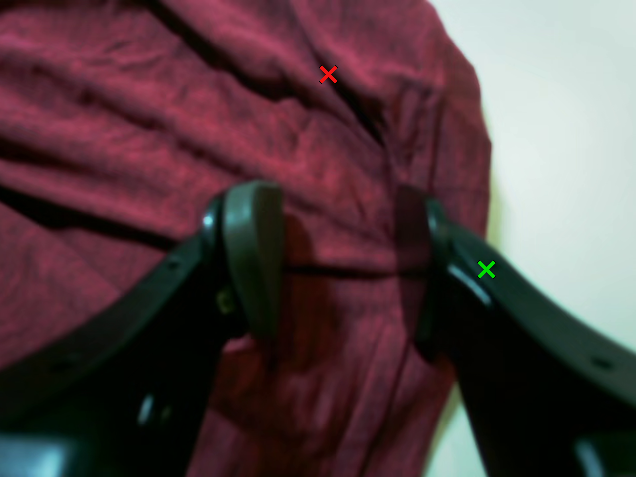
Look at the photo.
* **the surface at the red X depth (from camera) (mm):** 127
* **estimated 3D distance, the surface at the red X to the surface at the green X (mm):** 88
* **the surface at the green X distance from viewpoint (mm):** 77
